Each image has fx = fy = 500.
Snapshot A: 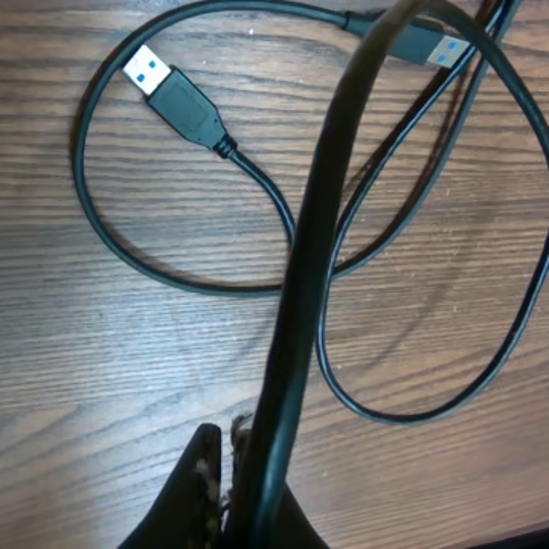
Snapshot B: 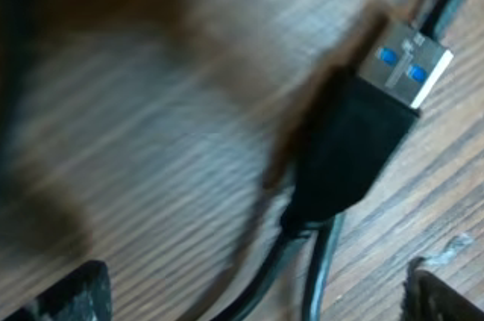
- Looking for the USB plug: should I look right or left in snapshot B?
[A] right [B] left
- A
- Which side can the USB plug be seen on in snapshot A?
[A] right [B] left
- B
